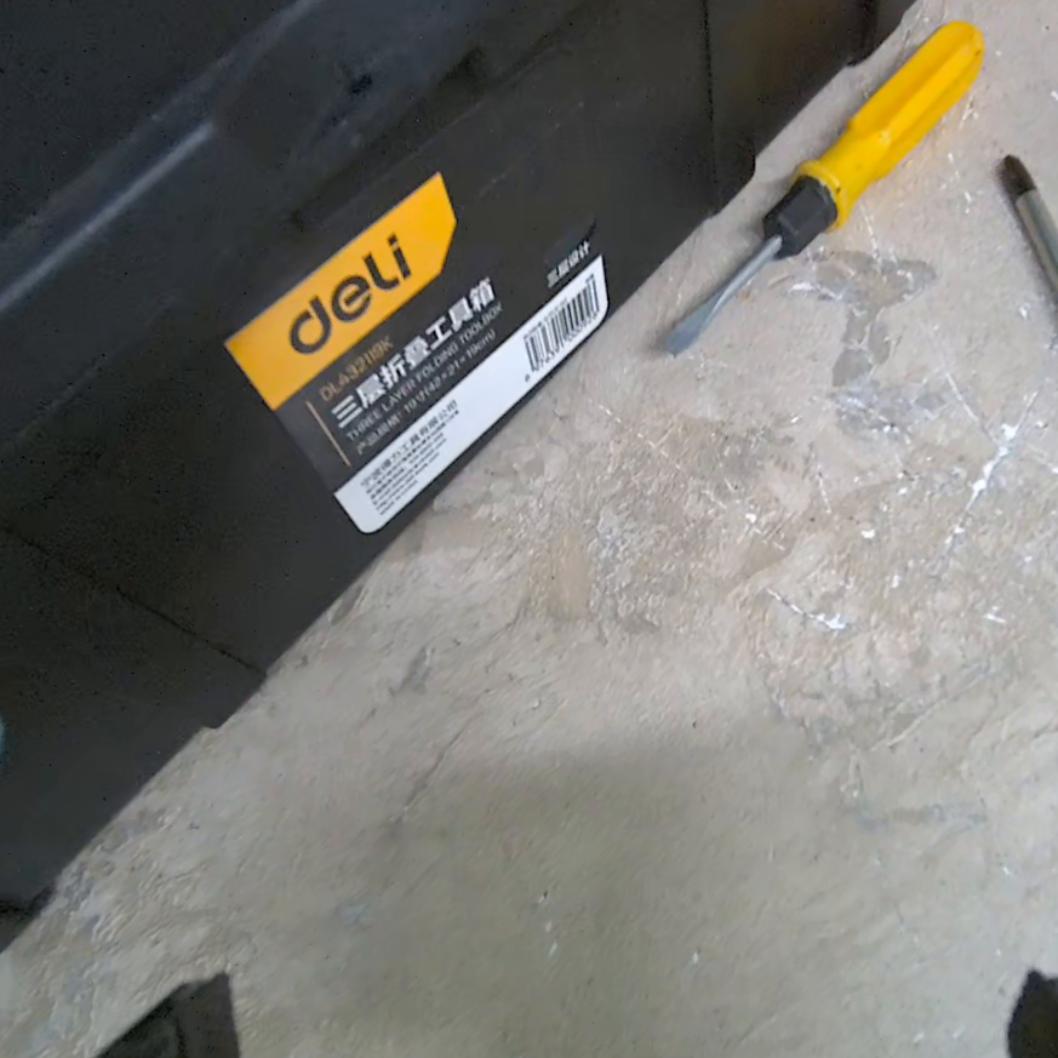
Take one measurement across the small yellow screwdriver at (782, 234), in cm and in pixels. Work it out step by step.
Actual size ≈ 12.6 cm
Edge pixels: (670, 352), (978, 31)
Size in the image = √((978 - 670)² + (352 - 31)²) = 445 px
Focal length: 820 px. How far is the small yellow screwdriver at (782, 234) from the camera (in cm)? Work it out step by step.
Depth = focal length × actual size / size in the image = 820 × 12.6 / 445 = 23.2 cm
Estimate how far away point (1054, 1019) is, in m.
0.088
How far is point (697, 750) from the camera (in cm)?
18.1
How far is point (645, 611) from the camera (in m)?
0.196
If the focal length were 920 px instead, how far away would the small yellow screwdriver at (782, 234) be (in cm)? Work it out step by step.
Depth = focal length × actual size / size in the image = 920 × 12.6 / 445 = 26.0 cm
